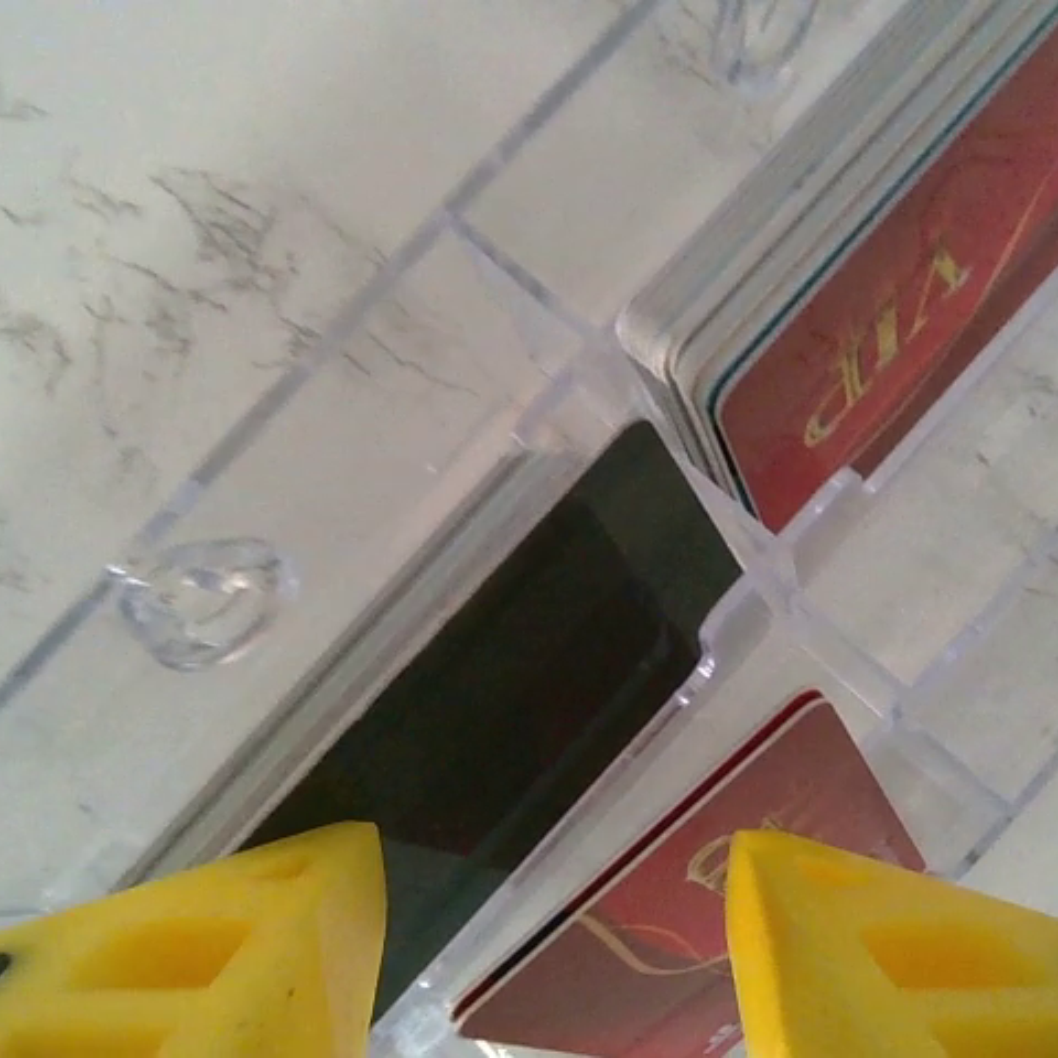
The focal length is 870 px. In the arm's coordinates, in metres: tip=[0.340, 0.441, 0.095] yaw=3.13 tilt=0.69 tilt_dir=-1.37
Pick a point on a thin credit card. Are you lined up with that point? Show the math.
Thin credit card: at (574, 644)
Where the gripper would land if lowered vertically: (575, 856)
Error right in the picture: about 0.004 m
Error up in the picture: about 0.023 m
Picture right, in the arm's axes = (cos(yaw), sin(yaw)) = (cos(3.13), sin(3.13)) = (-1.000, 0.012)
Picture up, in the arm's axes = (-sin(yaw), cos(yaw)) = (-0.012, -1.000)
Move = error right * picture right + error up * picture up = 0.004 * (-1.000, 0.012) + 0.023 * (-0.012, -1.000) = (-0.004, -0.023) m
New position = tip + move = (0.340, 0.441) + (-0.004, -0.023) = (0.336, 0.418) m
Length of the move = sqrt((-0.004)^2 + (-0.023)^2) = 0.023 m
Lined up (within 0.02 m)? 0.023 >= 0.02, so no
